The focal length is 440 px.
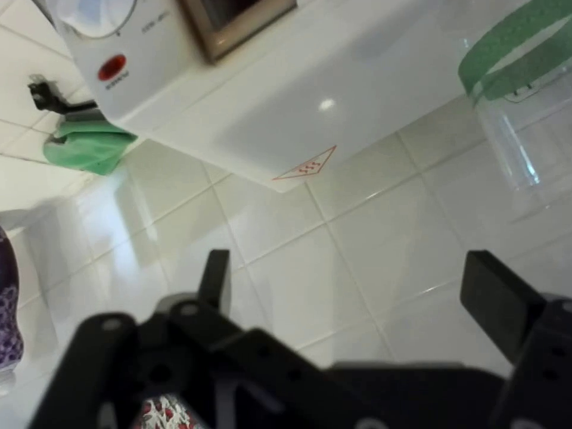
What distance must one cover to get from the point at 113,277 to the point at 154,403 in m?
0.191

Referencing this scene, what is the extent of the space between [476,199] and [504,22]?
0.262 metres

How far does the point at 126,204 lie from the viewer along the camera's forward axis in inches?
23.93

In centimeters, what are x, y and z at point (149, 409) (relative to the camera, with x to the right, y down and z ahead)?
(-15.8, 22.6, 50.0)

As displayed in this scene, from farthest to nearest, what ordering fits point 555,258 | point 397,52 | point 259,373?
point 555,258 → point 397,52 → point 259,373

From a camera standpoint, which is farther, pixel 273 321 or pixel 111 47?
pixel 273 321

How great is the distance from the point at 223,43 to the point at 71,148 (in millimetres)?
400

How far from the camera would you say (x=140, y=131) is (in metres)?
0.215

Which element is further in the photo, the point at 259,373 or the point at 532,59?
the point at 532,59

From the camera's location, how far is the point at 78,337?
3.94 inches

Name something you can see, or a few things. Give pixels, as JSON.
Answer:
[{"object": "clear cup", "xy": [552, 113]}]

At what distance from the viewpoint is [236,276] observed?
1.734 ft

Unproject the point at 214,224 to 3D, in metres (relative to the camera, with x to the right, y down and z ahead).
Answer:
(-0.090, 0.013, 0.546)

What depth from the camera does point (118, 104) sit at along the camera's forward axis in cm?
20.1

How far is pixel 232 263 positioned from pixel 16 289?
32.8 centimetres

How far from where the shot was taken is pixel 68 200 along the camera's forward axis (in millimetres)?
654

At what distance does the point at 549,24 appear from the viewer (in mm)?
186

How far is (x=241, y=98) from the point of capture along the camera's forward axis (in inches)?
8.84
